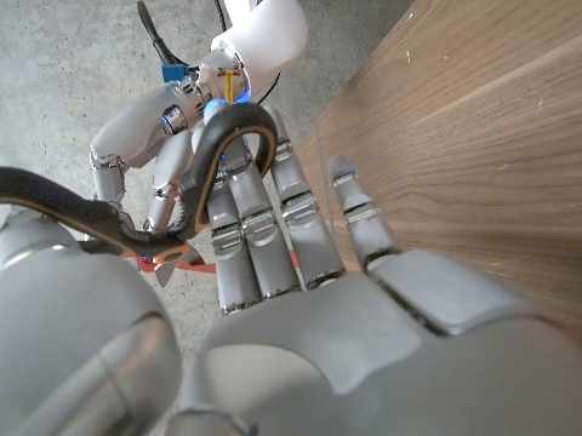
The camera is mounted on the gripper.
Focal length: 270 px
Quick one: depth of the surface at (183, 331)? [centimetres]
approximately 77.5 centimetres
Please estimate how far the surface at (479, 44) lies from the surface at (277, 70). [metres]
approximately 0.190 metres
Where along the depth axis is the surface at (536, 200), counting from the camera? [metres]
approximately 0.229 metres
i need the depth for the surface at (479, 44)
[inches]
approximately 9.9 inches
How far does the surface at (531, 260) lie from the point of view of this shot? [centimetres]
approximately 23.8 centimetres
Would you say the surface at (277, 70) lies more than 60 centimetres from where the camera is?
no
